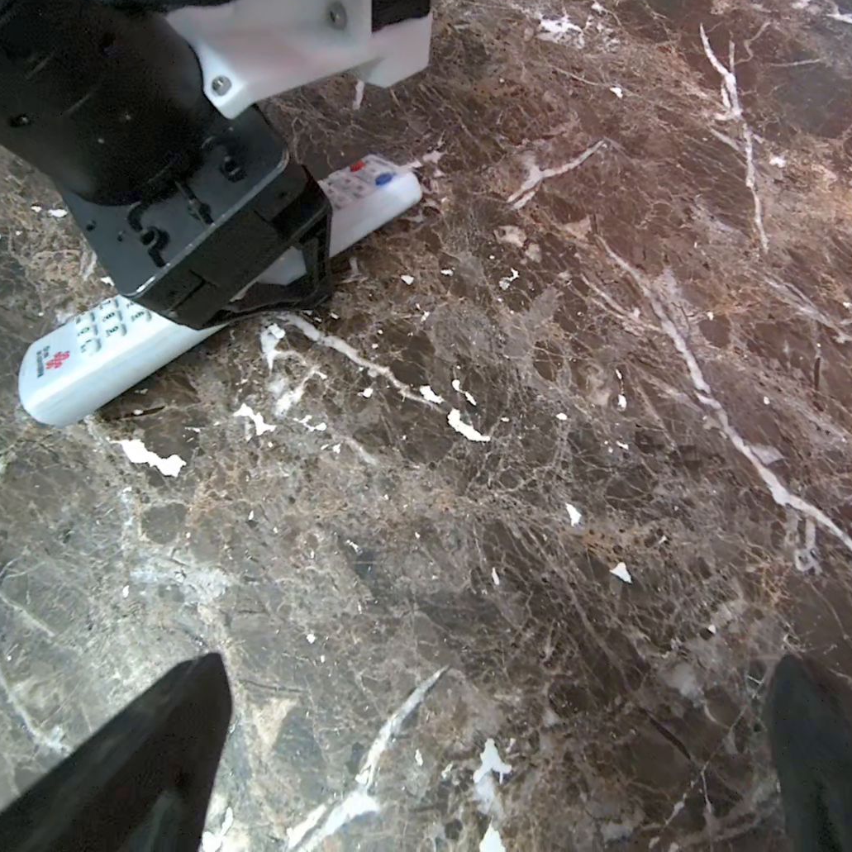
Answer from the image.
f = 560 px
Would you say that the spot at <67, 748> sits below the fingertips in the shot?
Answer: Yes.
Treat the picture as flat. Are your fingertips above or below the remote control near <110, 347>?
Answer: In the picture, the fingertips are below the remote control near <110, 347>.
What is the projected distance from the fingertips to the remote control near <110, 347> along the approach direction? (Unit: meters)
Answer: The remote control near <110, 347> is 0.146 m ahead.
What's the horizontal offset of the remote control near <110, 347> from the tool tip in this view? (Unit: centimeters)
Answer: 15.2 cm to the left, roughly.
